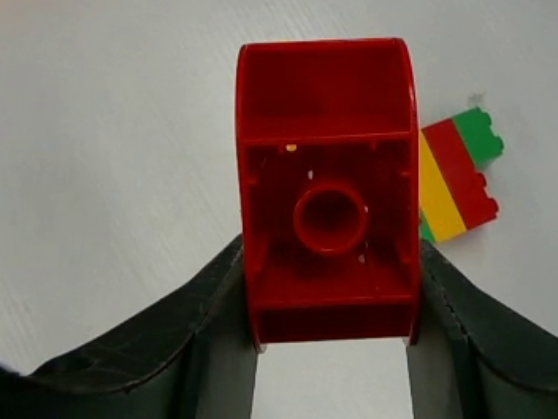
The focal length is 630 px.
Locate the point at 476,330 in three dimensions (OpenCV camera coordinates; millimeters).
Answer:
(28, 17, 87)

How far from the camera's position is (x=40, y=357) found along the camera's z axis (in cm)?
35.2

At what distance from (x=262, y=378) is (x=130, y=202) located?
0.408 feet

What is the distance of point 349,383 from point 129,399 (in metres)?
0.306

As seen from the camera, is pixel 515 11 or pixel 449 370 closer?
pixel 449 370

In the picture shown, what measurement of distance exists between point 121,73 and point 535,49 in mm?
264

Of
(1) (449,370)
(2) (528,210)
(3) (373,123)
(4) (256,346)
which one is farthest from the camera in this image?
(2) (528,210)

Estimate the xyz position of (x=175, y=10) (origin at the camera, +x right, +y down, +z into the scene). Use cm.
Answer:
(-6.5, -12.6, 39.3)

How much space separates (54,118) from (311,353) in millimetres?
203

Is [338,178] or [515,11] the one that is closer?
[338,178]

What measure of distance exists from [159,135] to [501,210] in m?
0.211

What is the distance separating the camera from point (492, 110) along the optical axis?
38.2 centimetres

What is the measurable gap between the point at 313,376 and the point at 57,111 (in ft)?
0.703

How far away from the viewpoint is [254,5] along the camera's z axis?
394 millimetres

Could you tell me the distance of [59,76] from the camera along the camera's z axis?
1.259ft

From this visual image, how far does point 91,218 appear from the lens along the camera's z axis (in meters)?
0.367

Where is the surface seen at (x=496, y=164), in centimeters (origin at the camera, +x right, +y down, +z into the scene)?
(13.5, -2.8, 37.5)

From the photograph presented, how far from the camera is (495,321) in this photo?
0.298ft

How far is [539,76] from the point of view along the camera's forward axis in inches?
15.22

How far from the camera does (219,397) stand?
9.9 centimetres

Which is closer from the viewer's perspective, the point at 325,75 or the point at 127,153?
the point at 325,75

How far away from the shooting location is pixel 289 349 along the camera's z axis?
13.92 inches

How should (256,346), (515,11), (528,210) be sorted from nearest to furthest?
(256,346)
(528,210)
(515,11)
